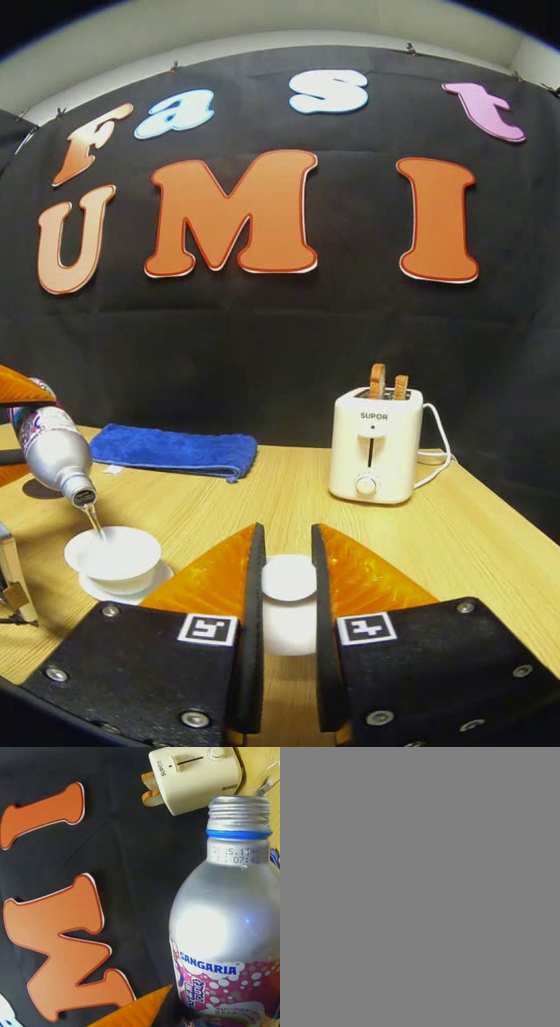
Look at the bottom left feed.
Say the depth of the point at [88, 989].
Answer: 51.6 cm
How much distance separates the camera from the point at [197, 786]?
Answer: 35.9 cm
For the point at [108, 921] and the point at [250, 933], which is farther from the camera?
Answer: the point at [108, 921]
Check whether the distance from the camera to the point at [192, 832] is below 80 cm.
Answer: yep
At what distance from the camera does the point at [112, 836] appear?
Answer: 58.4 cm
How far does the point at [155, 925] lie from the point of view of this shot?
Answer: 51.5 cm
